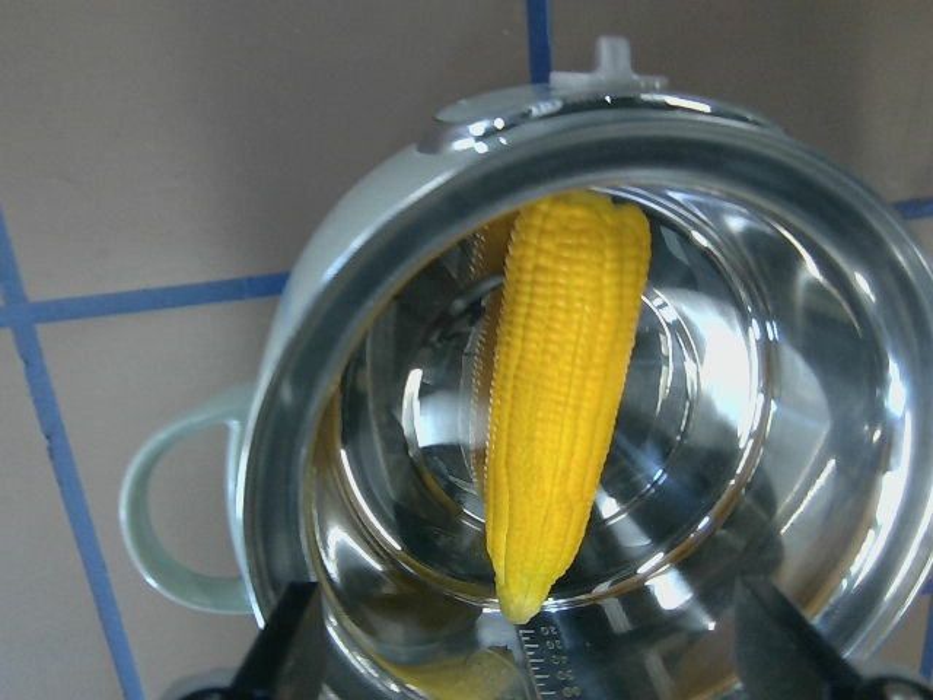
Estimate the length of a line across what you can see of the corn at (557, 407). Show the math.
True size ≈ 4.6 cm
Opposite edges: (492, 395), (613, 419)
Size in the image = √((613 − 492)² + (419 − 395)²) = 123 px
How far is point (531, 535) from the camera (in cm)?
26.6
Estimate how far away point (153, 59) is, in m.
0.274
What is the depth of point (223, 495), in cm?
33.5
